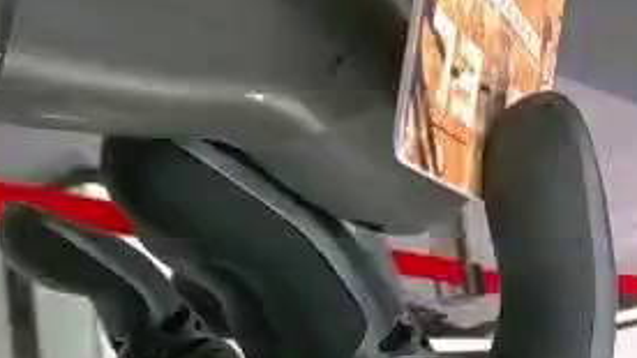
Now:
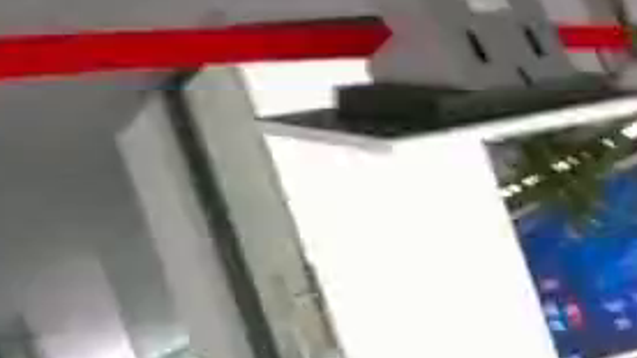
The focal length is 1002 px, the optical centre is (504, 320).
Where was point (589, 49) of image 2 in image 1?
[426, 278]
